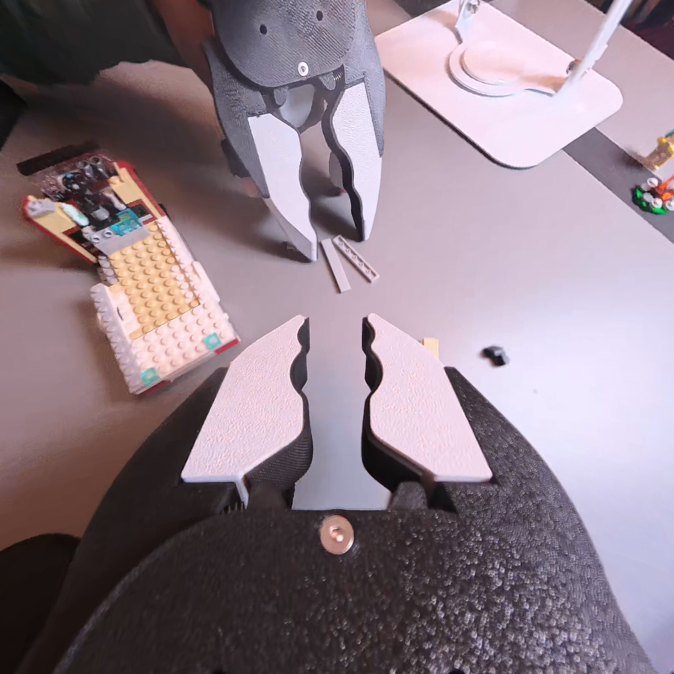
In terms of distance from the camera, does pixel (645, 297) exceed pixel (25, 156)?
No
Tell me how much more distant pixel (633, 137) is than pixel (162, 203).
3.8 centimeters
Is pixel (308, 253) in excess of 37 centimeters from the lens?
No
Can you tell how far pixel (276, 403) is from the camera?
8.1 centimeters
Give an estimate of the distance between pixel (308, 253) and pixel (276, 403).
15.2 centimeters
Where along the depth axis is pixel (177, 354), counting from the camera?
17.3 centimeters
